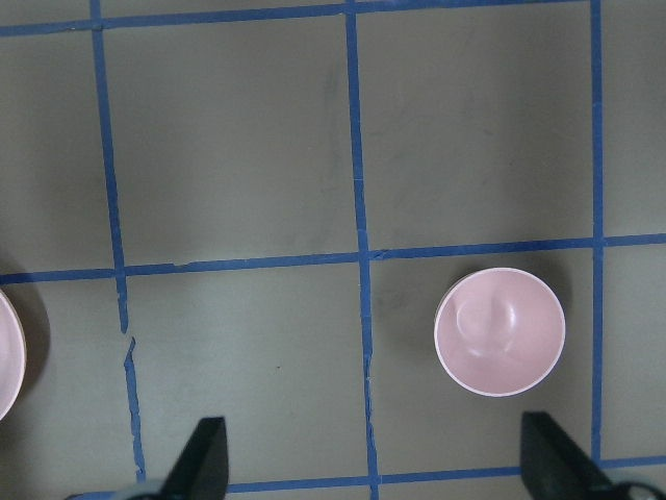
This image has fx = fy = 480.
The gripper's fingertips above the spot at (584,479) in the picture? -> yes
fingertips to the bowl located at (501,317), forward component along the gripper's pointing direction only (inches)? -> 13
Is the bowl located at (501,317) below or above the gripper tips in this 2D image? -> above
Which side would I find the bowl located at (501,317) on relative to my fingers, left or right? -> right
